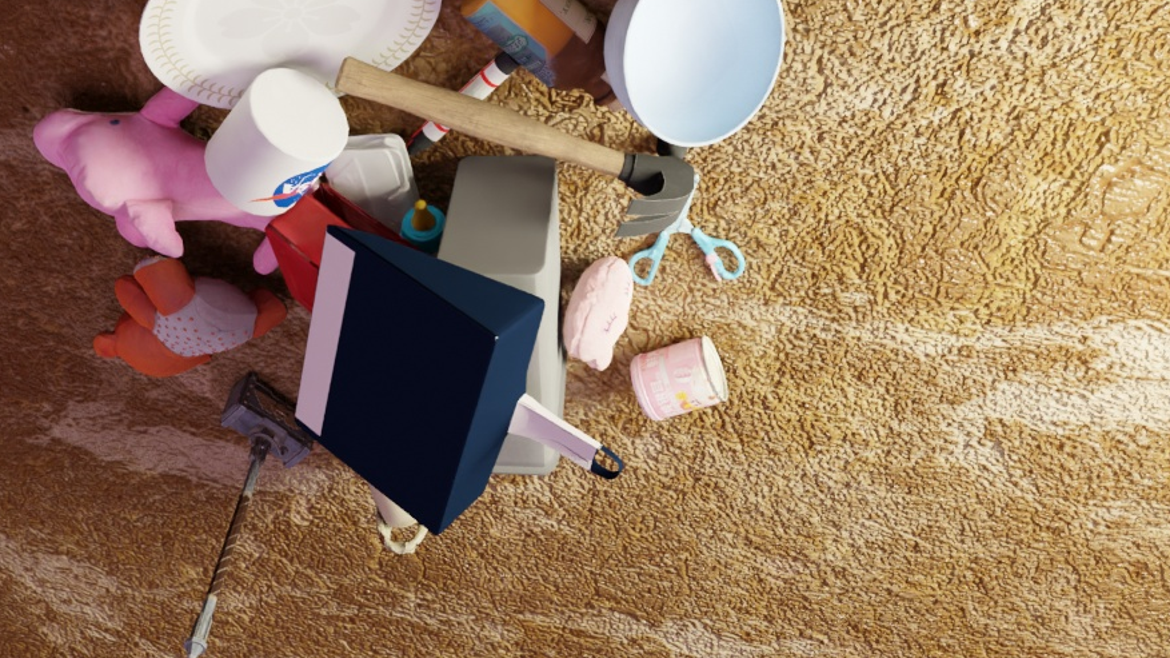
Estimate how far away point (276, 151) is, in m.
1.00
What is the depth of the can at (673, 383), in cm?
119.3
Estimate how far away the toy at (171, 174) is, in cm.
110.2
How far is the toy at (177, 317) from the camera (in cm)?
121.3
